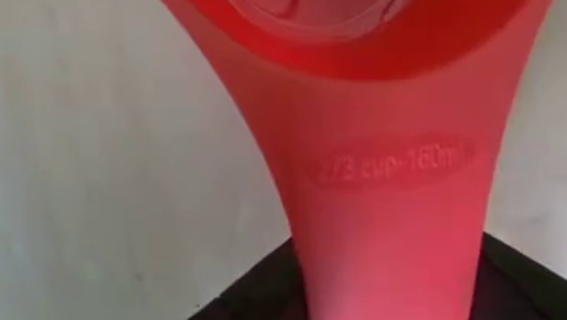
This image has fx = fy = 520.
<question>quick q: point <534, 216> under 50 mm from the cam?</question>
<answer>No</answer>
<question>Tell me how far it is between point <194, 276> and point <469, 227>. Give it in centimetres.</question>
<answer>Looks like 7.0 cm.</answer>
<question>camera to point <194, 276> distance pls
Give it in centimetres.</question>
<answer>Around 12.8 cm.</answer>
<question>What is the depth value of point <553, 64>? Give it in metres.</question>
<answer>0.123 m, roughly.</answer>
